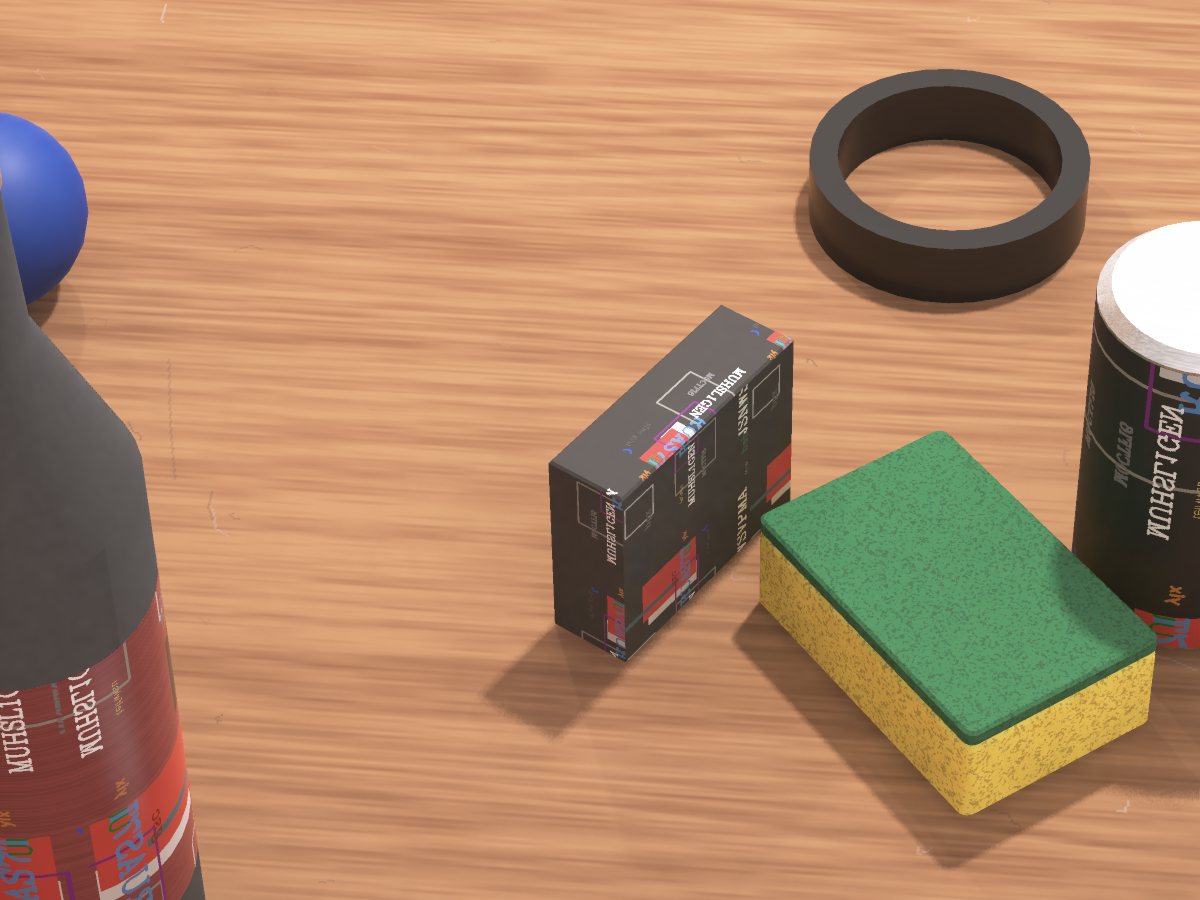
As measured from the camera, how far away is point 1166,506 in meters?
1.121

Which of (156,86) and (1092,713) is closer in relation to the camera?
(1092,713)

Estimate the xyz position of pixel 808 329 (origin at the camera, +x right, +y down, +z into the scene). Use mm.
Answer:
(69, -40, 1273)

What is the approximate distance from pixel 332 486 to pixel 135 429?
0.233ft

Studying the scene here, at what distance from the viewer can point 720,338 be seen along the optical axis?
3.827ft

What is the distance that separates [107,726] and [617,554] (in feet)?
0.671

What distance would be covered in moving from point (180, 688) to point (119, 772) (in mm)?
166

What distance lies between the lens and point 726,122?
1.351m

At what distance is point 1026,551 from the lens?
114.5cm

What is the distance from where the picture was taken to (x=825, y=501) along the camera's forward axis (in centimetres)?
116.2

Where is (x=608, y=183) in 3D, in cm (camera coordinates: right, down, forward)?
(0.3, -9.2, 132.9)

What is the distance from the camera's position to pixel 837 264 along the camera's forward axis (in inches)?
51.02

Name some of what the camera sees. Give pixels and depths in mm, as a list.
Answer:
- sponge (956, 621): 1125 mm
- box (671, 481): 1139 mm

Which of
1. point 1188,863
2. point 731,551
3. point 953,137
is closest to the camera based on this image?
point 1188,863

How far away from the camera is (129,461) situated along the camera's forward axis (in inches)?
37.76

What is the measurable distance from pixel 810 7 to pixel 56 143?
294mm

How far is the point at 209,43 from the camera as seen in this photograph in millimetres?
1389

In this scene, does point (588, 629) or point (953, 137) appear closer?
point (588, 629)
